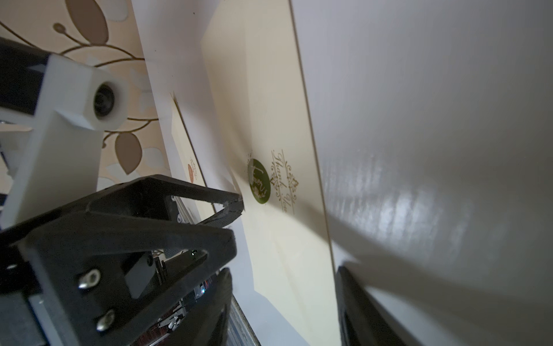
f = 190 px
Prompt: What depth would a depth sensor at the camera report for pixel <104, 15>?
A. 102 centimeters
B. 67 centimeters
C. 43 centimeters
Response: C.

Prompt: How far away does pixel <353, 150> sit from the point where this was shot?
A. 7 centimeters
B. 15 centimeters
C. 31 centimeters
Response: A.

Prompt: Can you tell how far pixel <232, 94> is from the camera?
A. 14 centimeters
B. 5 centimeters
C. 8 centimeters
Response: A.

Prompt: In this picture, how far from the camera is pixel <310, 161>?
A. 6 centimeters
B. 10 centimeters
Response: B.

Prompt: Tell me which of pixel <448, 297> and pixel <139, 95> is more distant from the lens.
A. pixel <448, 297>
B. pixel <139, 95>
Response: B.

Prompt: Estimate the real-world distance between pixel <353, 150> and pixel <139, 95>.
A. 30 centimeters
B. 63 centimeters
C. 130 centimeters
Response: B.

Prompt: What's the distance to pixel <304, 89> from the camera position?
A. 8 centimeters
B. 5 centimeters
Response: A.

